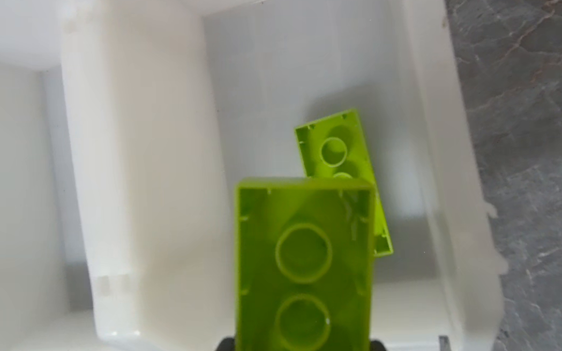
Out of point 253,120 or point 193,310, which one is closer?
point 193,310

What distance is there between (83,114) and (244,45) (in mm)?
89

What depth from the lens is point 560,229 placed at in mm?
150

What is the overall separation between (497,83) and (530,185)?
0.149ft

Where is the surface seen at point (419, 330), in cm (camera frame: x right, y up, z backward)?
(5.1, -5.3, -13.3)

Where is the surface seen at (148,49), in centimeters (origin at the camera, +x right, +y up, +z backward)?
(-5.3, 4.8, -14.5)

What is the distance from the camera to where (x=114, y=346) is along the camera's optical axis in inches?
5.36

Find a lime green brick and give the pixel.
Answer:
(304, 274)

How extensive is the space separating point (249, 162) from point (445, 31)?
0.121 m

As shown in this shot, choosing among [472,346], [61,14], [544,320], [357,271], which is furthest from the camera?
[544,320]

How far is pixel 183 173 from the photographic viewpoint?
0.514ft

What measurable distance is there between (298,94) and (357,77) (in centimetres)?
3.1

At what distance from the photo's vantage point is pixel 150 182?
137 mm

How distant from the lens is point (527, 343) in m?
0.158

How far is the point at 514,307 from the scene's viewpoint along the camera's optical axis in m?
0.158

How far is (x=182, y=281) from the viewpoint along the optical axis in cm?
14.6

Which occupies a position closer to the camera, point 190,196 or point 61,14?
point 61,14

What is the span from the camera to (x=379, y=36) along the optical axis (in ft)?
0.549
